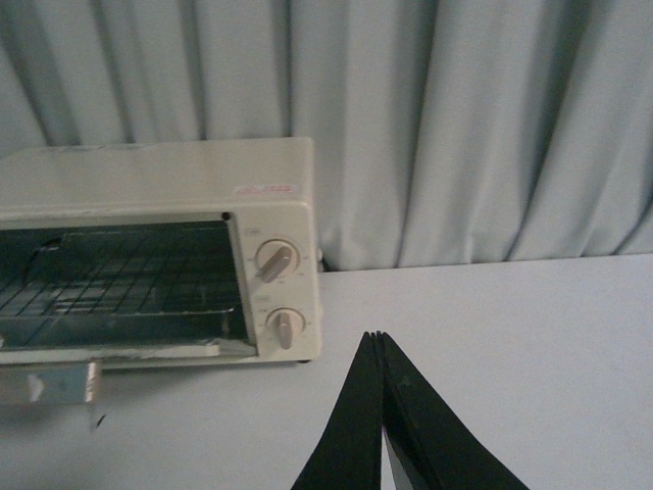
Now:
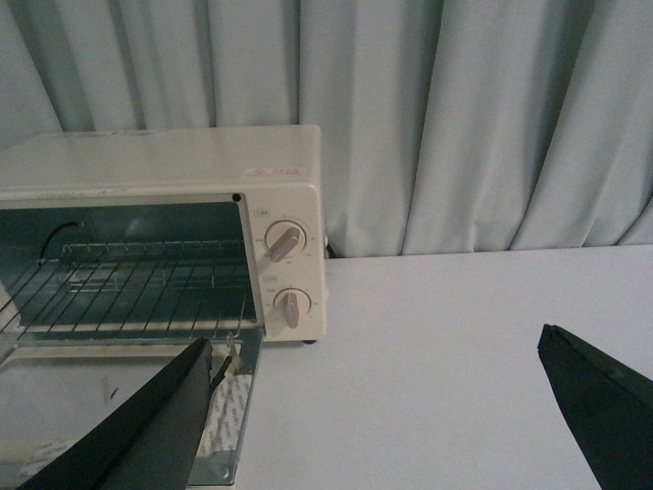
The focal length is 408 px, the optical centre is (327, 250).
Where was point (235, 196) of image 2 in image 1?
[224, 215]
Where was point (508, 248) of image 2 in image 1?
[506, 259]
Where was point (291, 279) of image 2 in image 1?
[283, 299]
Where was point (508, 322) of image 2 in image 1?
[508, 336]
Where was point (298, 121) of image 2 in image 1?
[290, 131]
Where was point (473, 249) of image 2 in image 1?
[471, 261]
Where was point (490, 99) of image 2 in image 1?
[486, 109]
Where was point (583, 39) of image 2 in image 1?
[579, 47]
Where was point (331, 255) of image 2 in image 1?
[325, 268]
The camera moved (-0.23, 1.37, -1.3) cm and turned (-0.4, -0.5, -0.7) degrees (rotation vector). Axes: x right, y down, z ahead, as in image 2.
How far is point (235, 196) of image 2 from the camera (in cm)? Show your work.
Match in image 1: (224, 215)
Lens distortion: small
Corrected for the turn = (224, 215) rotated by (0.4, 0.5, 0.7) degrees = (228, 211)
Parallax in y = 211 - 196 = 15 px
Pixels from centre = 211 - 250 = -39 px
Depth = (focal length * move down - pixels from centre * move ahead) / parallax = (408 * 1.37 - (-39) * (-1.3)) / 15 = (558.96 - 50.7) / 15 = 508.26 / 15 = 33.9 cm
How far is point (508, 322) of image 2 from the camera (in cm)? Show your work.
Match in image 1: (508, 336)
Lens distortion: small
Corrected for the turn = (508, 336) rotated by (0.4, 0.5, 0.7) degrees = (511, 336)
Parallax in y = 336 - 322 = 14 px
Pixels from centre = 336 - 250 = 86 px
Depth = (focal length * move down - pixels from centre * move ahead) / parallax = (408 * 1.37 - 86 * (-1.3)) / 14 = (558.96 - (-111.8)) / 14 = 670.76 / 14 = 47.9 cm
